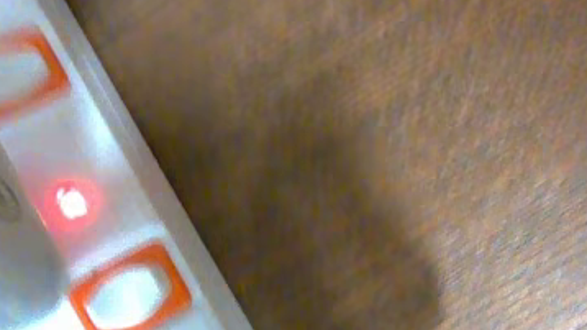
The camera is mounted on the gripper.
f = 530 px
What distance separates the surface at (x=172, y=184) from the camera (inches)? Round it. 5 in
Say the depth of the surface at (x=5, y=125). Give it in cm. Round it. 12 cm
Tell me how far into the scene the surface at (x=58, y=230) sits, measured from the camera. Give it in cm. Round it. 11 cm
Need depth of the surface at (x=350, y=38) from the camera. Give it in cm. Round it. 13 cm
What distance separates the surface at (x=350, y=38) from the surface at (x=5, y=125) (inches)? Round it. 3 in
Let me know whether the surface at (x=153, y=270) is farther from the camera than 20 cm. No
